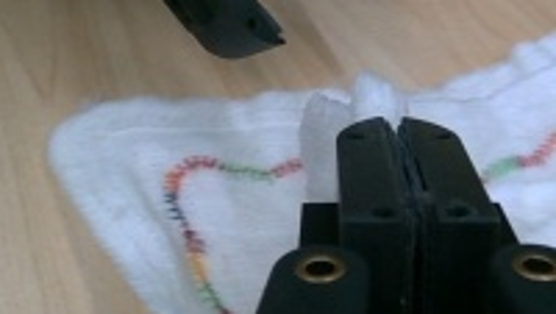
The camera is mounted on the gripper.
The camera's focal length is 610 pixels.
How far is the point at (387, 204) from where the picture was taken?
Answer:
3.1 in
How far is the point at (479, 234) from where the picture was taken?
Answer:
2.9 in
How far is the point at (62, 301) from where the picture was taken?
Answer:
6.6 in
